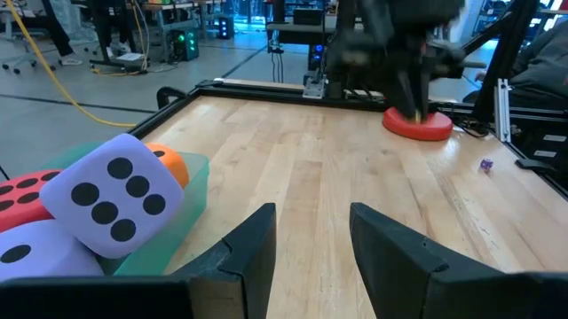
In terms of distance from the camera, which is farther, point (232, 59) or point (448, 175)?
point (232, 59)

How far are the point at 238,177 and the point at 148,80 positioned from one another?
391.8 cm

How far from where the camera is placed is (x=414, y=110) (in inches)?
13.55

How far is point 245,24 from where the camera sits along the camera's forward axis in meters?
5.480

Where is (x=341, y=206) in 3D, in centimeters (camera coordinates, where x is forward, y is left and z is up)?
(40.0, -7.6, -6.1)

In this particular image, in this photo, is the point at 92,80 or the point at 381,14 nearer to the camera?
the point at 381,14

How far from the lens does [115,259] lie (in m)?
0.203

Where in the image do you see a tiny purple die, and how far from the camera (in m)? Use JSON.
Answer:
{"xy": [485, 164], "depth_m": 0.501}

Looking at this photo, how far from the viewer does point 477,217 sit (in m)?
0.390

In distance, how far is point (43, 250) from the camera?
0.603 ft

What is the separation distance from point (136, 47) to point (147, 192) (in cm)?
513.7

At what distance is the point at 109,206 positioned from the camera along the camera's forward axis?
191mm

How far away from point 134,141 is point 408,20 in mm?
314

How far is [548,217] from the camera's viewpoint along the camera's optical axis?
396mm

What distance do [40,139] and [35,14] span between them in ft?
8.548

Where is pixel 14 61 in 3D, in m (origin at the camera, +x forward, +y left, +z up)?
(3.975, 3.789, 1.407)

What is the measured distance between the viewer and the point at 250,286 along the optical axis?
63 millimetres

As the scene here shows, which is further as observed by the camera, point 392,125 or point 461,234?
point 392,125
